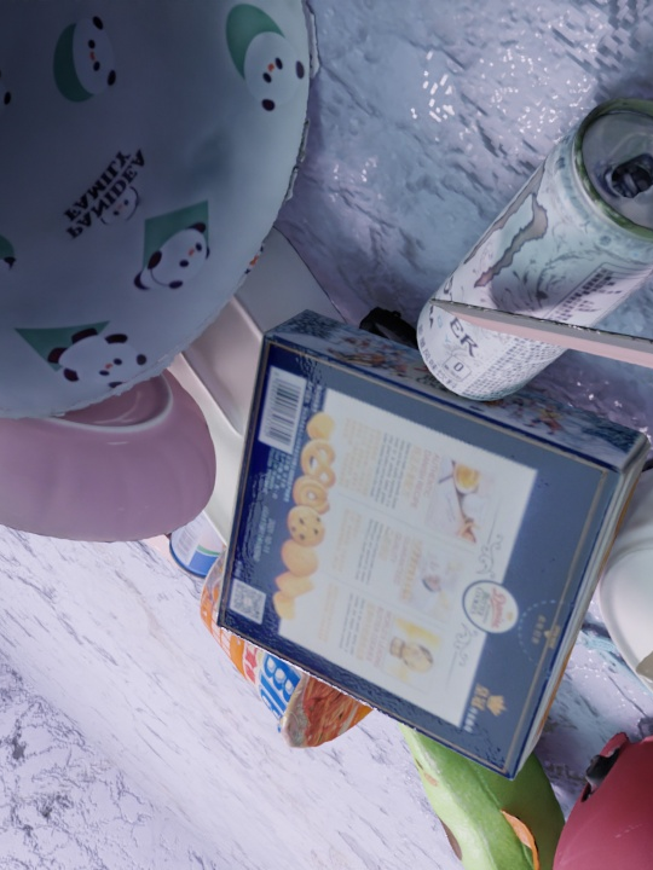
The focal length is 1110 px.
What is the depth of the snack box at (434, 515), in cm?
54.9
